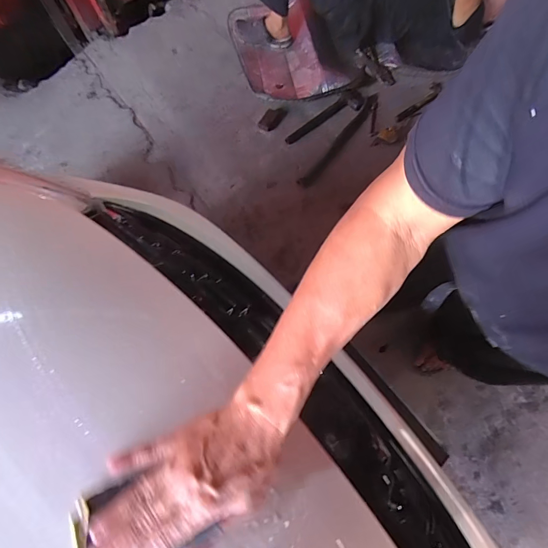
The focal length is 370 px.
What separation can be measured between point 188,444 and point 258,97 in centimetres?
151.7

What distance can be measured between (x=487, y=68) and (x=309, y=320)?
220 millimetres

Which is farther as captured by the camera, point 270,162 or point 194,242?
point 270,162

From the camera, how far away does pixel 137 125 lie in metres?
1.525

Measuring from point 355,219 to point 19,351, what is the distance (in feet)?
1.156

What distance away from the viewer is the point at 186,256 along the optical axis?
1.936 feet

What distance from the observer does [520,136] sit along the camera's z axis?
212mm

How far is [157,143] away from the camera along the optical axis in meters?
1.501

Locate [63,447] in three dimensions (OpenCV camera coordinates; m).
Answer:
(-0.191, 0.157, 0.334)

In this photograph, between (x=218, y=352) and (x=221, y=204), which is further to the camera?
(x=221, y=204)

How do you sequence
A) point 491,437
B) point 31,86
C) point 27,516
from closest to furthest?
point 27,516
point 491,437
point 31,86

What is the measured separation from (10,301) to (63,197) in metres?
0.182

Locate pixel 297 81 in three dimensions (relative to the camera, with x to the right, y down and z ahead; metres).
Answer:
(0.100, -0.840, 1.606)

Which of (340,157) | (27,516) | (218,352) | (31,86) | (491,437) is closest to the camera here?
(27,516)

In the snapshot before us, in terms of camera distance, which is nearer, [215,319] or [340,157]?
[215,319]

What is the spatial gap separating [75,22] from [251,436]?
202.1 cm

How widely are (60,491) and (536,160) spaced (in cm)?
43.4

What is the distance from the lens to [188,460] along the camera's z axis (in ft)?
1.033

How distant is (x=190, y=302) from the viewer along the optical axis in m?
0.451

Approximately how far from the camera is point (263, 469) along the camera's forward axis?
0.316m

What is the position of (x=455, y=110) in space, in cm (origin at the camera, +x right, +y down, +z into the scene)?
(11.8, -10.6, 24.0)

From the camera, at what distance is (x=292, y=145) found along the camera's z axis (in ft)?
4.992

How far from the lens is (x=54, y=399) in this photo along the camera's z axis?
352 mm
